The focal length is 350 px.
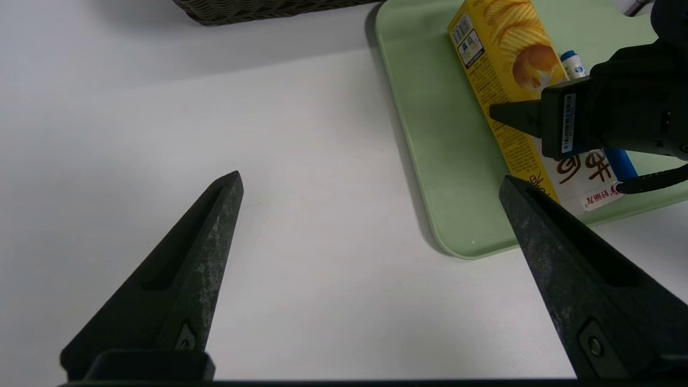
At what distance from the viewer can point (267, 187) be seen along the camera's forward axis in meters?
0.31

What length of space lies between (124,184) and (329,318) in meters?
0.21

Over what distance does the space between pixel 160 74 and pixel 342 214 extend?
213mm

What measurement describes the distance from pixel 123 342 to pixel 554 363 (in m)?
0.36

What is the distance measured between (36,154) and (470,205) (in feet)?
1.28

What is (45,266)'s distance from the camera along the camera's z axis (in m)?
0.28

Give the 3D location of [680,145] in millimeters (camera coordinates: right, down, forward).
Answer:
(192, -29, 196)

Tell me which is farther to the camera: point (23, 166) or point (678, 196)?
point (678, 196)

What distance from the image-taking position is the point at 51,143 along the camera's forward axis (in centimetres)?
29.9

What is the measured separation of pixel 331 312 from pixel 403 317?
0.210 ft

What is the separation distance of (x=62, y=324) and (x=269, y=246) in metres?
0.17

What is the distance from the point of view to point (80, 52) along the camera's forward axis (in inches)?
12.43

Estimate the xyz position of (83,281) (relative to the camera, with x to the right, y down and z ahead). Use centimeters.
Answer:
(-21.5, 7.1, 28.2)

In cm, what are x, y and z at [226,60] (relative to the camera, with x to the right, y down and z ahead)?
(-11.2, -12.9, 32.9)

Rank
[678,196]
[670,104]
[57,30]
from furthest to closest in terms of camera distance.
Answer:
[678,196], [57,30], [670,104]

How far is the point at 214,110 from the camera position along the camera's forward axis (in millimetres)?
320

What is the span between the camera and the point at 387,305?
1.003ft

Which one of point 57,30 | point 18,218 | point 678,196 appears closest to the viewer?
point 18,218

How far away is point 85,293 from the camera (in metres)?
0.28

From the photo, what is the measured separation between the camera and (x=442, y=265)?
0.32m

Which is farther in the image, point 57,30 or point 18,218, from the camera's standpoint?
point 57,30

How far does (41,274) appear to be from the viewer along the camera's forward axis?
280mm
